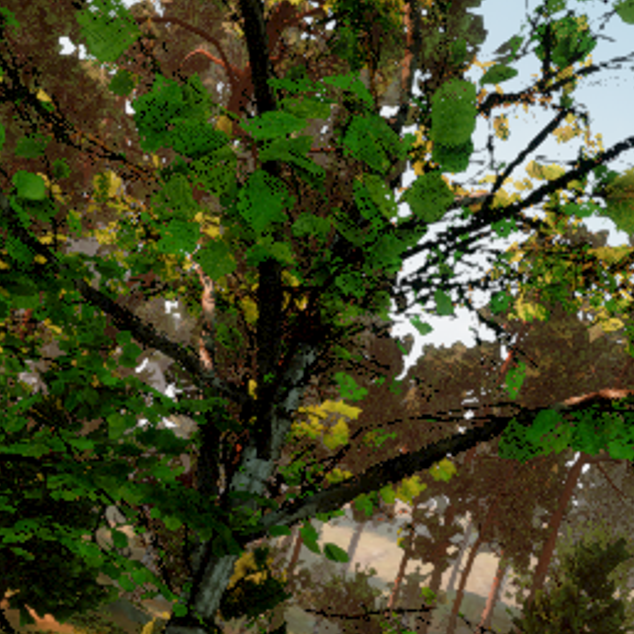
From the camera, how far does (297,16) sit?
43.9 meters

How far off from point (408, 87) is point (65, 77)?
3619 cm

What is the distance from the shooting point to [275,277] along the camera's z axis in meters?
5.58

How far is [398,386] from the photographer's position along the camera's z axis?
665cm

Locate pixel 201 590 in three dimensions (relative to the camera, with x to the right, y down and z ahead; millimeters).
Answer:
(-898, 2124, 5826)

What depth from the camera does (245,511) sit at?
5.80 m

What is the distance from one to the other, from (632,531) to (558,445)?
73972 mm

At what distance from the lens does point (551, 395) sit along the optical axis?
181ft

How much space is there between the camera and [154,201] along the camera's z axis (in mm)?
5431

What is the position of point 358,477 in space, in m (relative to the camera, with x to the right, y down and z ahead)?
(0.33, 1.28, 6.08)

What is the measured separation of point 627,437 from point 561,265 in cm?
546

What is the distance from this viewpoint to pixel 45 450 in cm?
495

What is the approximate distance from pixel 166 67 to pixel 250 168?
23.3 metres

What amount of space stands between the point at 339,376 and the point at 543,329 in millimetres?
54145

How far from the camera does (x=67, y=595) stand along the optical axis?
15594mm

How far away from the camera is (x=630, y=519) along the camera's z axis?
222ft

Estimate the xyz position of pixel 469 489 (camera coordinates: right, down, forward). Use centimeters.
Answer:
(1052, 1197, 5242)
